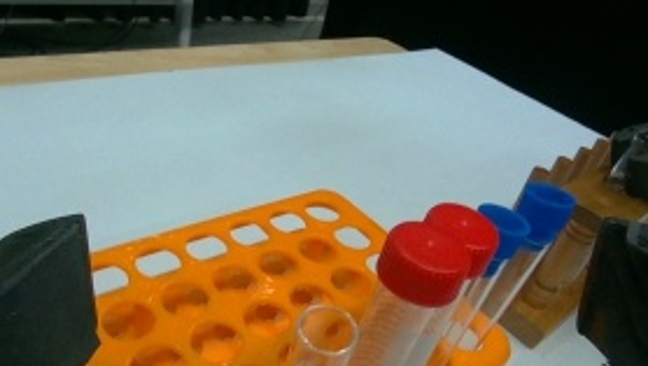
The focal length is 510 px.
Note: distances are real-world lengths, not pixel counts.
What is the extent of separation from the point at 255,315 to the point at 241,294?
0.016 meters

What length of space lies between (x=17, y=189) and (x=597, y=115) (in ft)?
3.548

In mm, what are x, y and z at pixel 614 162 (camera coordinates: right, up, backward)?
(153, 11, -279)

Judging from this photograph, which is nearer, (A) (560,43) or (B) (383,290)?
(B) (383,290)

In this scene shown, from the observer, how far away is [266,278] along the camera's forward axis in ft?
0.672

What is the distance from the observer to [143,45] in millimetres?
1981

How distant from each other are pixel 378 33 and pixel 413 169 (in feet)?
3.895

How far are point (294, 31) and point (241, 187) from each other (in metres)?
2.382

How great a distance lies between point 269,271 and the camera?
220 mm

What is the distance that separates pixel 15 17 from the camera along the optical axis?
1877mm

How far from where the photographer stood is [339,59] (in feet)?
1.969

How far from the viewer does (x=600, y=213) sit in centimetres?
24.3

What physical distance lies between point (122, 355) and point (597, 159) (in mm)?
321

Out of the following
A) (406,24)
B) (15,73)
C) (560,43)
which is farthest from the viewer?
(406,24)

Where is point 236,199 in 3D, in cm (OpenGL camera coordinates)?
(-5.7, -1.1, -32.5)

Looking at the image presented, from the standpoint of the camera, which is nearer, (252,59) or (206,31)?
(252,59)

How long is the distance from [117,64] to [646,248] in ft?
1.657

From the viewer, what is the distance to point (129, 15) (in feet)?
6.985

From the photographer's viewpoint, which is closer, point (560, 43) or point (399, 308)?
point (399, 308)

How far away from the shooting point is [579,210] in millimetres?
246

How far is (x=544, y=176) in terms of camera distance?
0.301m

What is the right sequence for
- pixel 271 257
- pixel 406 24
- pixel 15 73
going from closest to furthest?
1. pixel 271 257
2. pixel 15 73
3. pixel 406 24

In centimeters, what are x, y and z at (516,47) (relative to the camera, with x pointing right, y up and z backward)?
(42.9, 30.1, -118.8)
